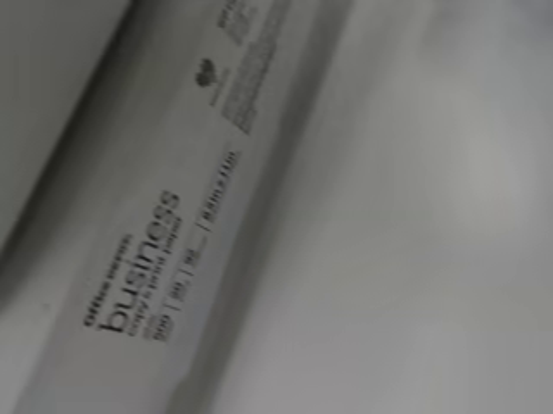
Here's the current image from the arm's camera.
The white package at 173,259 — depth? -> Looks like 150 mm.
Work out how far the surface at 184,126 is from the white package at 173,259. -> The distance is about 38 mm.
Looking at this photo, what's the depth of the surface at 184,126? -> Estimated at 148 mm.
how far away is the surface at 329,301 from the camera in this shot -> It's roughly 153 mm from the lens.
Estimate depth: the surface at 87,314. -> I'd estimate 131 mm.
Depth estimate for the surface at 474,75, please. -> Somewhere near 158 mm.
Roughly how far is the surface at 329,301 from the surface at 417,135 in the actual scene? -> Straight line: 57 mm.
